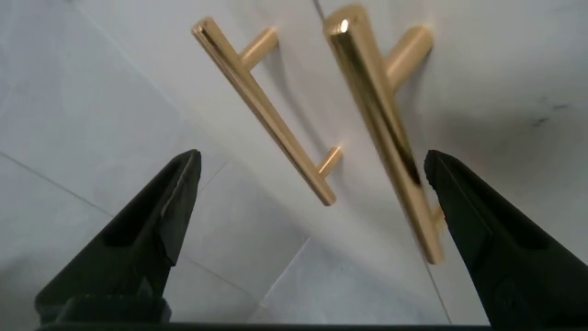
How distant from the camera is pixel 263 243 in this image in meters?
0.736

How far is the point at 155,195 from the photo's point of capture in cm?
9.2

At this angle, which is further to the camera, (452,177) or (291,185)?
(291,185)

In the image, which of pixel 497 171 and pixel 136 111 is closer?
pixel 497 171

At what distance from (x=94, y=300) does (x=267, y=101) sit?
11.7 cm

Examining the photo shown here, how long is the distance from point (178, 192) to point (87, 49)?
433mm

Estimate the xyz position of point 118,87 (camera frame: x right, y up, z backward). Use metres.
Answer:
(-0.264, 0.116, -0.448)

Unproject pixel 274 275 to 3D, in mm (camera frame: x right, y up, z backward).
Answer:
(-52, -294, -797)

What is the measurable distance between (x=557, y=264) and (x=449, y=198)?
39mm

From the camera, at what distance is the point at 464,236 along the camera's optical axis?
0.316 feet

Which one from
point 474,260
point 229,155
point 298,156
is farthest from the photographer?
point 229,155

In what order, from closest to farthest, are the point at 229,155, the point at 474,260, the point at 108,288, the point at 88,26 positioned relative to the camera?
the point at 108,288 → the point at 474,260 → the point at 88,26 → the point at 229,155

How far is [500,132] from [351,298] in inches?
26.84

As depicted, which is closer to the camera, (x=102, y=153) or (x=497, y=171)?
(x=497, y=171)

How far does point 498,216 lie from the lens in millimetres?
86

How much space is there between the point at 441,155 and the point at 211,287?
27.01 inches

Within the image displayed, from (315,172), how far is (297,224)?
0.595 meters

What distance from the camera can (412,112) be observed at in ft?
0.438

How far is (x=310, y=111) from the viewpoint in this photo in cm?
19.4

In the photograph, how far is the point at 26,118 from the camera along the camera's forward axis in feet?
1.311

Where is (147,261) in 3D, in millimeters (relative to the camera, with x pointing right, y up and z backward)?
(-39, -26, -79)

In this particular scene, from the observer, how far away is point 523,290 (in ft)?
0.233

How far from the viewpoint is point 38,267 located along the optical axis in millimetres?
469
